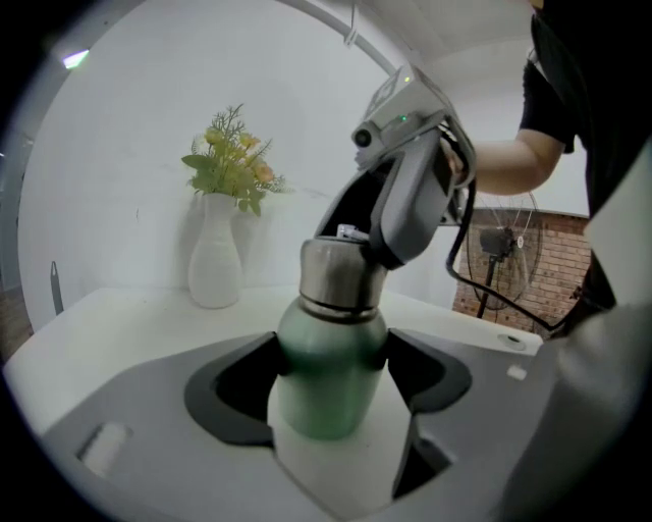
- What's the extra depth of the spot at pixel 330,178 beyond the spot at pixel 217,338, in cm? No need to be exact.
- 30 cm
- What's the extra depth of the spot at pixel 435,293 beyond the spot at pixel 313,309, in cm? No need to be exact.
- 100 cm
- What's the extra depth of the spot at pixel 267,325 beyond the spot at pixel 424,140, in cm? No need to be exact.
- 16 cm
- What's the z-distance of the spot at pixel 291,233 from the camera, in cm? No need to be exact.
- 43 cm
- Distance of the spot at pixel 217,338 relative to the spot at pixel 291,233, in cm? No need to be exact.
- 32 cm
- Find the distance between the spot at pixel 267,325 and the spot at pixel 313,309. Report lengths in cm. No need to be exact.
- 19 cm
